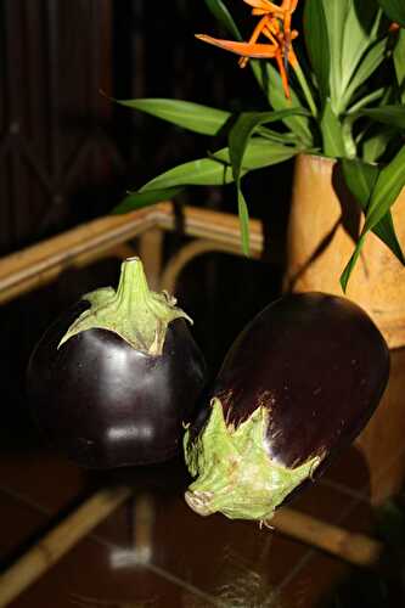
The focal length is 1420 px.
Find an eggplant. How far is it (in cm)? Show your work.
Position in the image: (283, 404)
Edge pixels: (201, 513), (359, 307)
Apparent span = sqrt((359 - 201)^2 + (513 - 307)^2) = 260 px
Actual span ≈ 16.4 cm
Distance = focal length * actual span / apparent span = 1420 * 16.4 / 260 = 89.6 cm
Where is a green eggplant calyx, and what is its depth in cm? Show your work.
Position in the image: (238, 468)
Edge pixels: (184, 440), (287, 494)
Apparent span = sqrt((287 - 184)^2 + (494 - 440)^2) = 116 px
Actual span ≈ 7.1 cm
Distance = focal length * actual span / apparent span = 1420 * 7.1 / 116 = 86.9 cm
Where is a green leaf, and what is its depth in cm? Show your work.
Position in the image: (221, 165)
Edge pixels: (141, 187), (298, 148)
Apparent span = sqrt((298 - 141)^2 + (187 - 148)^2) = 162 px
Actual span ≈ 12.2 cm
Distance = focal length * actual span / apparent span = 1420 * 12.2 / 162 = 106.9 cm
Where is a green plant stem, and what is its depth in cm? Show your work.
Position in the image: (305, 89)
Edge pixels: (296, 63), (316, 117)
Apparent span = sqrt((316 - 296)^2 + (117 - 63)^2) = 58 px
Actual span ≈ 4.3 cm
Distance = focal length * actual span / apparent span = 1420 * 4.3 / 58 = 105.3 cm
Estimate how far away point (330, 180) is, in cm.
105.4
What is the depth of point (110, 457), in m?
0.933
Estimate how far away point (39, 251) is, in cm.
123.0
